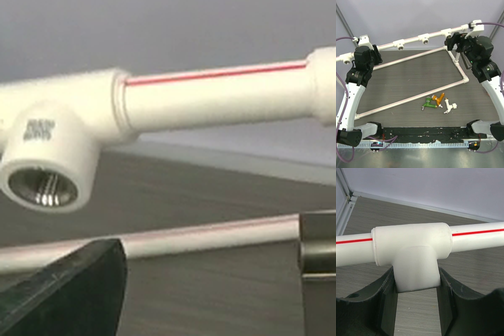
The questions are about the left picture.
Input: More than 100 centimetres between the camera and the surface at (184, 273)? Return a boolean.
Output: false
